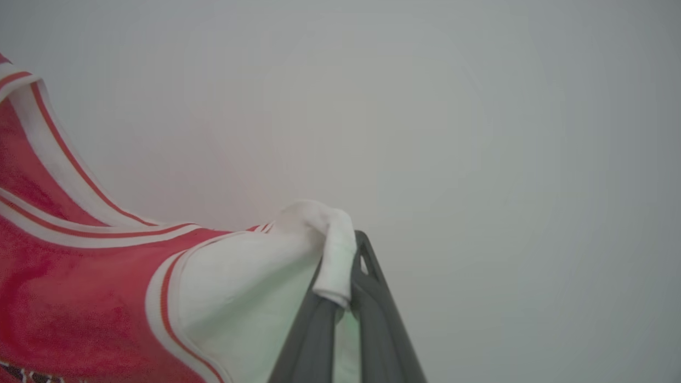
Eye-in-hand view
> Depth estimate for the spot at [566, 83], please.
Around 11.5 inches
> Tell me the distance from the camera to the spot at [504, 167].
Around 11.7 inches
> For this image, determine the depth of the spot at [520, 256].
Around 11.2 inches
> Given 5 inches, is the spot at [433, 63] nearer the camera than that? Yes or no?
No
